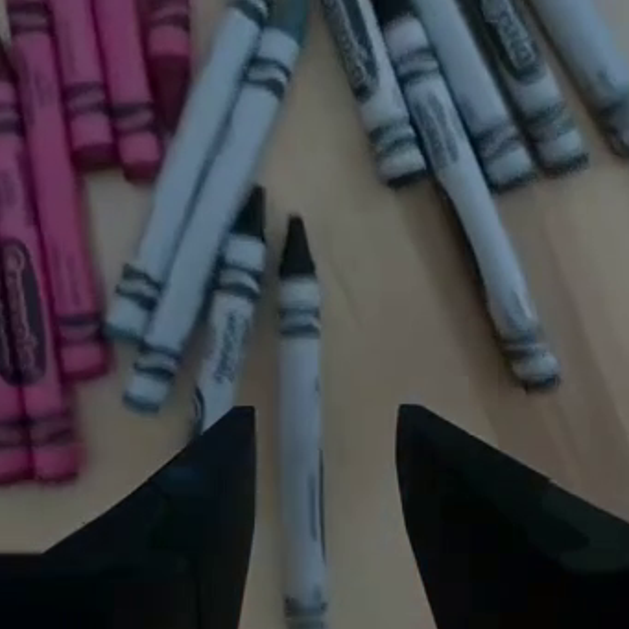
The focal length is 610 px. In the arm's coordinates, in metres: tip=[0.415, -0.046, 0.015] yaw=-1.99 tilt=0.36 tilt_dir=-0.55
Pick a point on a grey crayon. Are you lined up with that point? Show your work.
Grey crayon: pixel (301, 421)
Where the gripper would land: (313, 414)
Error right in the image ≈ -0.003 m
Error up in the image ≈ -0.001 m
Image right, in the arm's axes = (cos(yaw), sin(yaw)) = (cos(-1.99), sin(-1.99)) = (-0.407, -0.913)
Image up, in the arm's axes = (-sin(yaw), cos(yaw)) = (0.913, -0.407)
Move = error right · image right + error up · image up = -0.003 · (-0.407, -0.913) + (-0.001) · (0.913, -0.407) = (0.000, 0.003) m
New position = tip + move = (0.415, -0.046) + (0.000, 0.003) = (0.415, -0.043) m
Distance to move = √(0.000² + 0.003²) = 0.003 m
Lined up (within 0.02 m)? 0.003 < 0.02, so yes
